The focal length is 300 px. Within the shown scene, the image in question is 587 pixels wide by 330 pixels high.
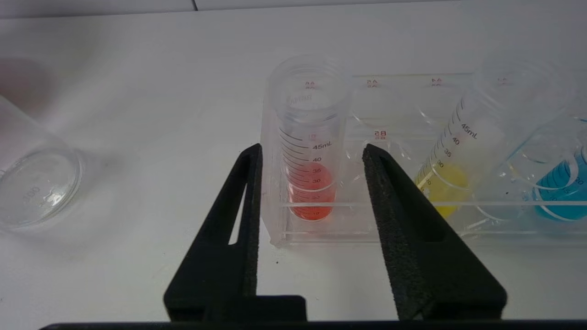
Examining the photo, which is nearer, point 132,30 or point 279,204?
point 279,204

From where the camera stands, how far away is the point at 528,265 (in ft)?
0.63

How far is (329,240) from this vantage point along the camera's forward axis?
0.20m

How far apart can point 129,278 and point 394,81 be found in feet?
0.88

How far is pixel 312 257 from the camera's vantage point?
7.93 inches

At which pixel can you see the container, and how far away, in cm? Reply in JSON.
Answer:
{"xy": [34, 180], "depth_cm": 23.6}

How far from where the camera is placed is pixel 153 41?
317 mm

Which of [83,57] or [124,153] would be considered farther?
[83,57]

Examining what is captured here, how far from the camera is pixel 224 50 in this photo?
30.5cm

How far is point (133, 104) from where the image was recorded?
276 mm

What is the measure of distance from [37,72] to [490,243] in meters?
0.44

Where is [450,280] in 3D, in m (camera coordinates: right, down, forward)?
(0.036, 0.026, 0.065)

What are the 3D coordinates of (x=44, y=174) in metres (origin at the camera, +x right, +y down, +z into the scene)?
(-0.201, 0.010, 0.239)

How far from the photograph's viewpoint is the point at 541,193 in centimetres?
17.9

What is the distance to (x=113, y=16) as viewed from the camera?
1.117 feet

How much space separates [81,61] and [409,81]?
0.33 meters

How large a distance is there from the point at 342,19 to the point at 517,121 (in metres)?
0.25

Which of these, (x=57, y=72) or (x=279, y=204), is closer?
(x=279, y=204)
